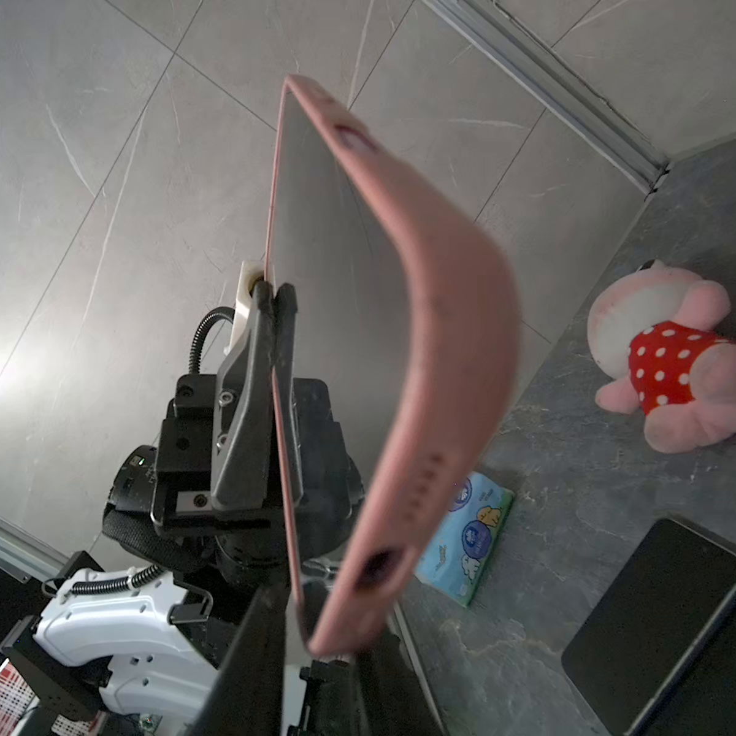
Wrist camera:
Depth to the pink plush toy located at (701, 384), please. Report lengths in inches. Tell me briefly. Looking through the camera, the pink plush toy located at (701, 384) is about 12in away.
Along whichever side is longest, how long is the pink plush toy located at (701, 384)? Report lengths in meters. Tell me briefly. Measured along its longest side, the pink plush toy located at (701, 384) is about 0.16m.
